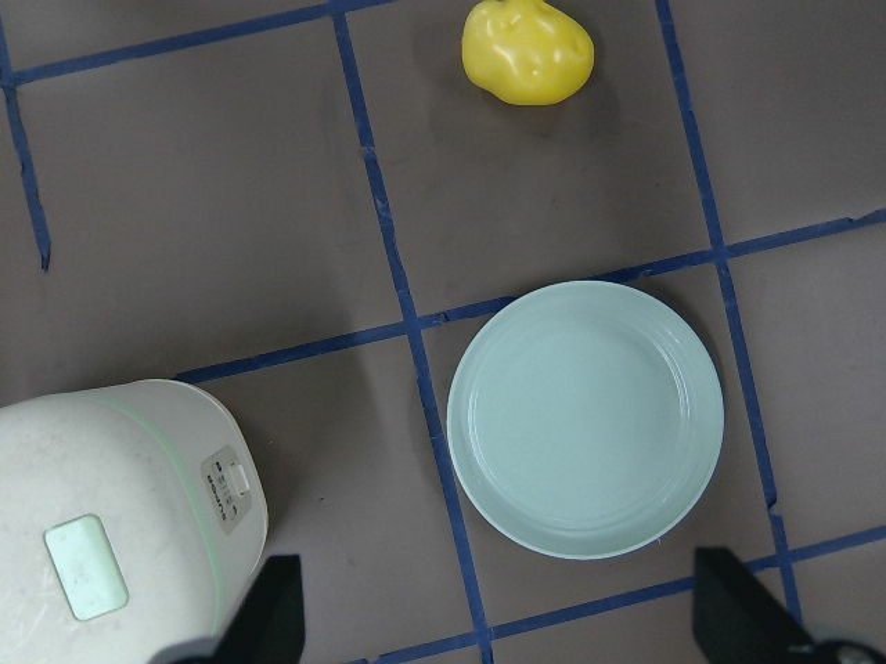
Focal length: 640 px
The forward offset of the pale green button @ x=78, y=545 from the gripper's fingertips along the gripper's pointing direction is 123 mm.
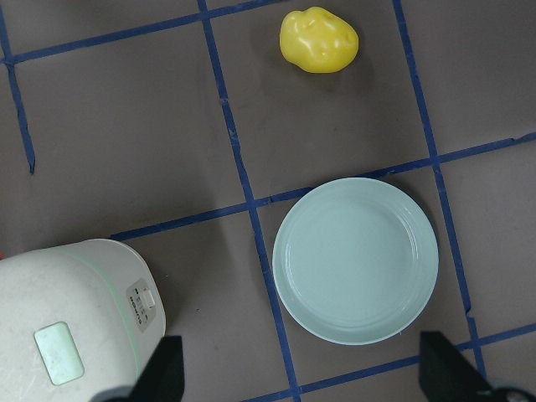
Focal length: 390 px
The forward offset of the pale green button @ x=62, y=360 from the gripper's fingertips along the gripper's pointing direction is 125 mm.
